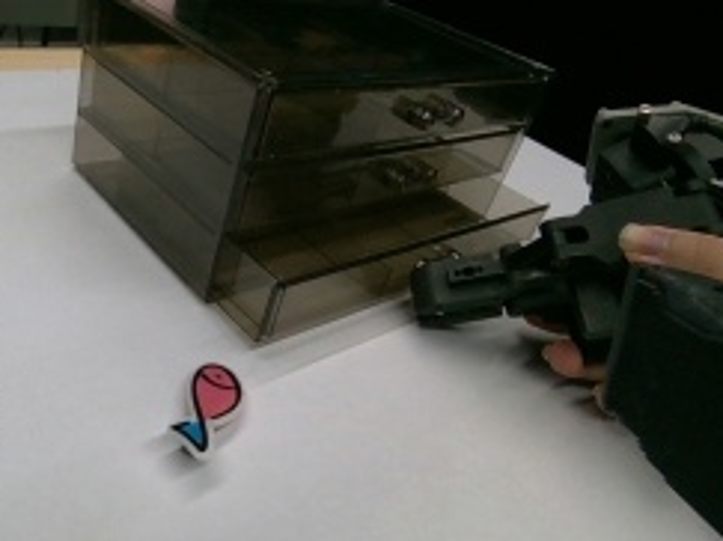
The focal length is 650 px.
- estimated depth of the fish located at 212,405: 22.9 cm
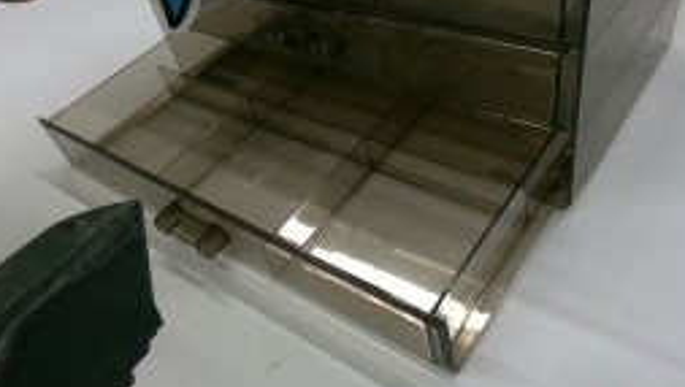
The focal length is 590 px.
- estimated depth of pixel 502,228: 19.3 cm
